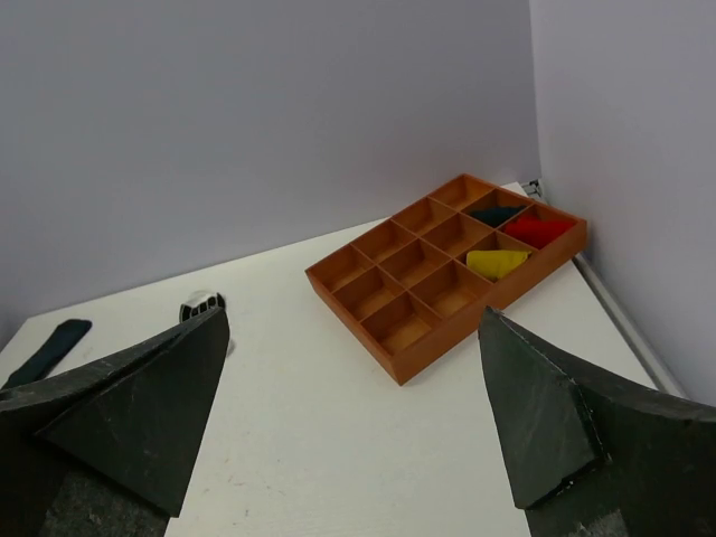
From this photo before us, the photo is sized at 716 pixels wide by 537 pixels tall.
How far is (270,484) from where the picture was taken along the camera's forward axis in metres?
0.505

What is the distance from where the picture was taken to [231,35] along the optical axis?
651mm

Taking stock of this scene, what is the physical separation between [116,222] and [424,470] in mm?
727

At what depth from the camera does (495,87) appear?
721 millimetres

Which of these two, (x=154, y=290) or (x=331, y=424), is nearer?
(x=331, y=424)

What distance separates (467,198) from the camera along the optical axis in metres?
0.803

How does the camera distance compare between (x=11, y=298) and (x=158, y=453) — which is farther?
(x=11, y=298)

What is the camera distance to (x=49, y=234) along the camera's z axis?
0.851m

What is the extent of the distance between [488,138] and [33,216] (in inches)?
33.83

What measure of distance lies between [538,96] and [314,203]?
43.0cm

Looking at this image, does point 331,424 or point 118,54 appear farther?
point 118,54

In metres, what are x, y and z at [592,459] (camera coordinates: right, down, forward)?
(0.038, 0.033, 0.073)

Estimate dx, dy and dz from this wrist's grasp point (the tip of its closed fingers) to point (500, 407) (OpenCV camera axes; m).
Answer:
(0.043, 0.022, -0.025)

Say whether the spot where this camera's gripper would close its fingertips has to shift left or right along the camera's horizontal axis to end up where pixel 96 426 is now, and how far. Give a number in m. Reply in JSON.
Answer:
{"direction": "left", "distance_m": 0.044}

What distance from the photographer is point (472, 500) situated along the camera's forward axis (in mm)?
429

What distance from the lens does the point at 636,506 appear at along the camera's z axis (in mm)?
65

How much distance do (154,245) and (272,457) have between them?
0.541m

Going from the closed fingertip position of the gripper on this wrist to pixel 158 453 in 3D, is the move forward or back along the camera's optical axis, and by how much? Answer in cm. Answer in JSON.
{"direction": "back", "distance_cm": 4.8}

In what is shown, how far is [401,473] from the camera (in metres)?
0.471

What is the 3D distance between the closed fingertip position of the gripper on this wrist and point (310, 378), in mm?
486

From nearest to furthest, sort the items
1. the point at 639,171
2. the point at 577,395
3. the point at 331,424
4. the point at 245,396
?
the point at 577,395
the point at 639,171
the point at 331,424
the point at 245,396

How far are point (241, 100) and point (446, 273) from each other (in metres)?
0.432

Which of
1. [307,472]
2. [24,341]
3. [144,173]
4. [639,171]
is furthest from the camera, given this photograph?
[24,341]

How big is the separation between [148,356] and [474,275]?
545 mm

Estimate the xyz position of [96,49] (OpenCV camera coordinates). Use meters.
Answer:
(-0.407, -0.326, 0.654)

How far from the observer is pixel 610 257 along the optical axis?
596 mm

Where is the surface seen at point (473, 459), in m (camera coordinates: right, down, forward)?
(0.112, 0.203, 0.460)
